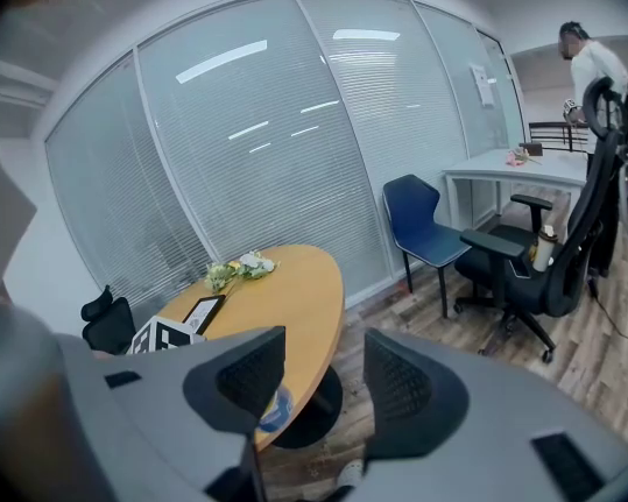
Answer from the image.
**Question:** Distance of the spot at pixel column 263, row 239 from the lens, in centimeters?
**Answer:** It's roughly 104.1 centimeters from the lens.

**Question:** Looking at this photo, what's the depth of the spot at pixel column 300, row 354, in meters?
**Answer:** 0.317 meters from the camera.

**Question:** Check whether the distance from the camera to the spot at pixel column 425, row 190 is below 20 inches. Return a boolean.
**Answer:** False

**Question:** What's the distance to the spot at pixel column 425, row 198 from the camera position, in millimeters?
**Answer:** About 1033 millimeters from the camera.

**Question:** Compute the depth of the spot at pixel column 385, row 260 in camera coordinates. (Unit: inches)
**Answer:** The spot at pixel column 385, row 260 sits about 50.5 inches away.

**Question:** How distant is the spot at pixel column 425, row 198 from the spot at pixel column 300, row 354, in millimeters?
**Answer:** The distance is about 1199 millimeters.

